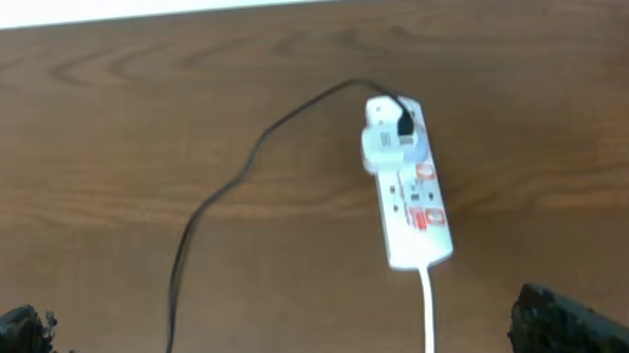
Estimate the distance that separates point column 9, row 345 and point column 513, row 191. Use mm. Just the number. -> 542
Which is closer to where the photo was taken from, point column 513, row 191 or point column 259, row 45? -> point column 513, row 191
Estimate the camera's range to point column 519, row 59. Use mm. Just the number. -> 634
